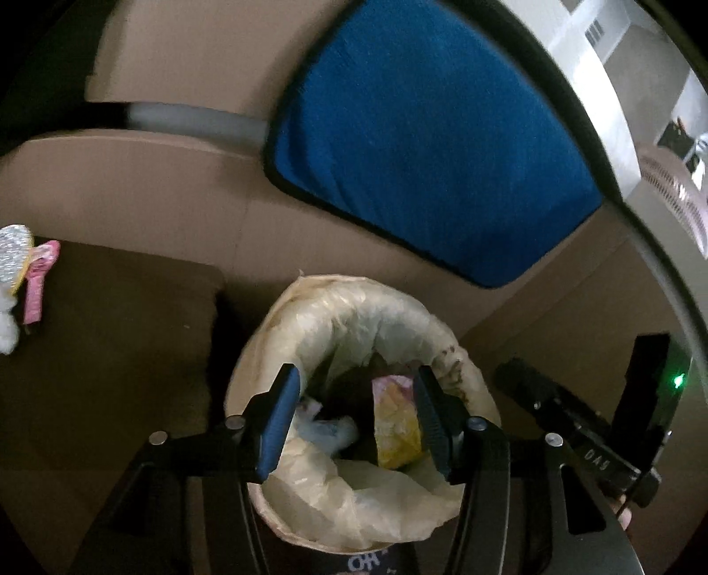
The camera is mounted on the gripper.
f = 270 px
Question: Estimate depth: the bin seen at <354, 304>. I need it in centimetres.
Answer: 25.1 centimetres

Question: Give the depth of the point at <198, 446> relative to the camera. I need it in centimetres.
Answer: 6.4 centimetres

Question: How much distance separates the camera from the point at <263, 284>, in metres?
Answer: 0.273 metres

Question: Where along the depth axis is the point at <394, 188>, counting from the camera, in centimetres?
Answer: 20.1 centimetres

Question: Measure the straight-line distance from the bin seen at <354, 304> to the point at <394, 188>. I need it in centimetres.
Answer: 11.0 centimetres

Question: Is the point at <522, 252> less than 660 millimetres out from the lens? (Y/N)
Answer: Y

